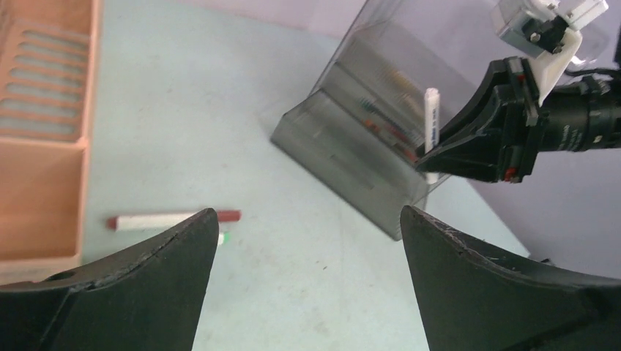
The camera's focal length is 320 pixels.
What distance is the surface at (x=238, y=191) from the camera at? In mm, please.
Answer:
374 millimeters
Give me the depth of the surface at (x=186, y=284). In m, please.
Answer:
0.111 meters
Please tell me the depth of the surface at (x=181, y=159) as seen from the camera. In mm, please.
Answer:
361 millimeters
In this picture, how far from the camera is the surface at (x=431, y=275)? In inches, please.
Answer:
4.4 inches
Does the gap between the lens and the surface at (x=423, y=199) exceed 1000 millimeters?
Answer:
No
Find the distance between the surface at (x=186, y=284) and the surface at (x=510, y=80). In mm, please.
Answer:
276 millimeters
